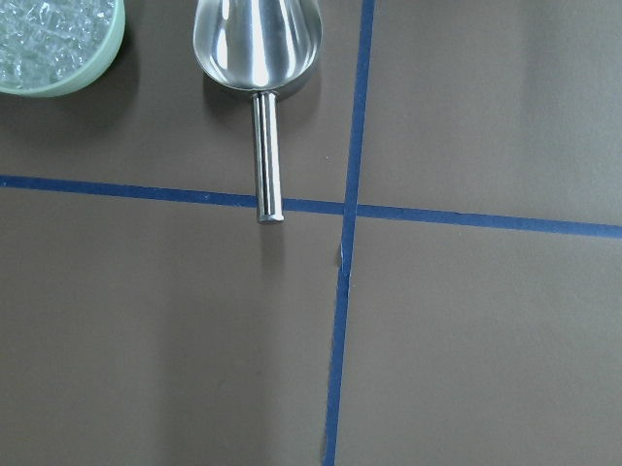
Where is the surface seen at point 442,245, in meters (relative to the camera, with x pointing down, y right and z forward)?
(0.011, 0.106, 0.366)

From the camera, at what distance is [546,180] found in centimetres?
36.6

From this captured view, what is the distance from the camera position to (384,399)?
0.362 metres

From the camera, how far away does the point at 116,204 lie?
371 mm

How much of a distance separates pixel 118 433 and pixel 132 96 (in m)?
0.277

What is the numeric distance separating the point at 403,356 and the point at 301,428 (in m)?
0.101

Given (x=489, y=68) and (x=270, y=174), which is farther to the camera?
(x=489, y=68)

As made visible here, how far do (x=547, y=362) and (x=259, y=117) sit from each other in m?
0.297

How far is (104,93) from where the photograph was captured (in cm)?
37.5

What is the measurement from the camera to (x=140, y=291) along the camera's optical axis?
36.8 cm

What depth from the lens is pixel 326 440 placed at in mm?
361

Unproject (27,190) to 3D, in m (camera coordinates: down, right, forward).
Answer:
(-0.034, -0.236, 0.373)

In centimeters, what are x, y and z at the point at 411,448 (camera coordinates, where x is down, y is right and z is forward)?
(17.4, 8.0, 36.0)

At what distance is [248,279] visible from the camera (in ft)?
1.205

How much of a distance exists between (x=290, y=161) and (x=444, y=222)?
0.136 metres

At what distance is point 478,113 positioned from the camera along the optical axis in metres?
0.369

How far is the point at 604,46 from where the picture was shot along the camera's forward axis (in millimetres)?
370

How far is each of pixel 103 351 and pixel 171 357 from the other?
5.6 centimetres

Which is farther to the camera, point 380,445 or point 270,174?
point 380,445

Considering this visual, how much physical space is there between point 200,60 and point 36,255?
0.689ft
